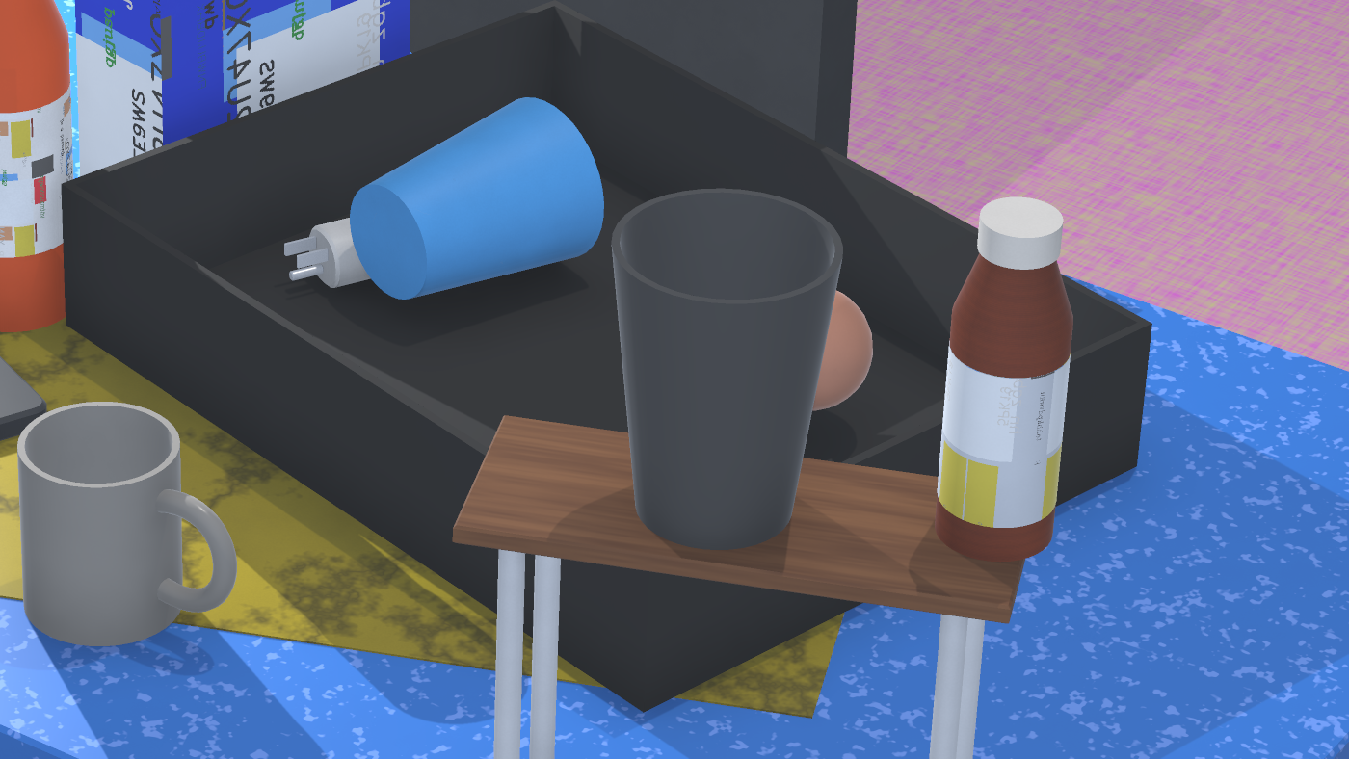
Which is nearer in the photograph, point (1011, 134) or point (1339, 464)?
point (1339, 464)

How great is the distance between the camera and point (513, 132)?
2.192 m

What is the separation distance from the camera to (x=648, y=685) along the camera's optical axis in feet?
6.338

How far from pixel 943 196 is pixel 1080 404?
6.266 ft

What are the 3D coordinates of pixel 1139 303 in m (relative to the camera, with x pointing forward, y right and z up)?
(2.240, 0.222, 0.036)

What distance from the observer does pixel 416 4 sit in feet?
12.477

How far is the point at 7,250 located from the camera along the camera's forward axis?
2153mm

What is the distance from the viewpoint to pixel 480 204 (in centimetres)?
216.7

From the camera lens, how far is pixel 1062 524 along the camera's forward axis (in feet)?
6.801

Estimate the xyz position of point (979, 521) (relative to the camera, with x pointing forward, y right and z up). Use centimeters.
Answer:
(173.1, 11.2, -5.2)

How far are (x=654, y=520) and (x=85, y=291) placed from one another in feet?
1.650

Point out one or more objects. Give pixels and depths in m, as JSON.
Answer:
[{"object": "mug", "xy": [110, 526], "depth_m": 1.932}]

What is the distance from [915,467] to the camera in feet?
6.554

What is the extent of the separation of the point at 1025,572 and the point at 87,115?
0.519m

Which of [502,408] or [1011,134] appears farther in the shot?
[1011,134]

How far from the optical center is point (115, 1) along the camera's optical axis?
7.174 ft

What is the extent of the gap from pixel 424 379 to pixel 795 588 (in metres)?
0.456

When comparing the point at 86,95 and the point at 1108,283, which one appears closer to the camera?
the point at 86,95
